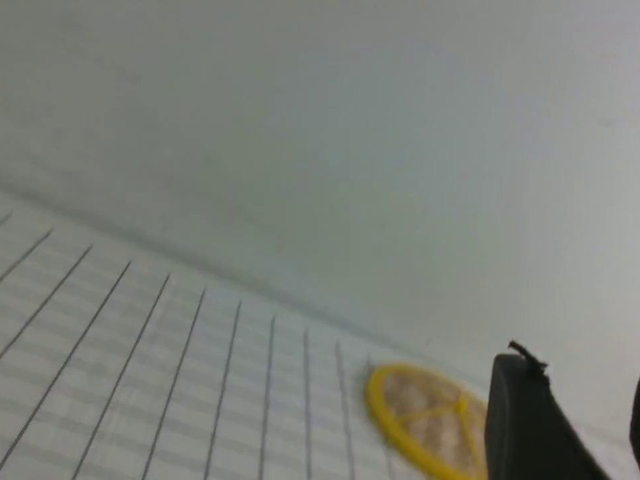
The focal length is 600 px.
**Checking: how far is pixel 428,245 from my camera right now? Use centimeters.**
80.3 centimeters.

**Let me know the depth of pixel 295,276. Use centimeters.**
I'd estimate 81.6 centimeters.

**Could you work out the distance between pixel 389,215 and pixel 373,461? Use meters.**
It comes to 0.308 meters.

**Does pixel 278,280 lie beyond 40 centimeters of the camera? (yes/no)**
Yes.

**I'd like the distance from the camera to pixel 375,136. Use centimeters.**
I'd say 73.2 centimeters.

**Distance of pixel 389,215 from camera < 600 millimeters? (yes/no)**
No.

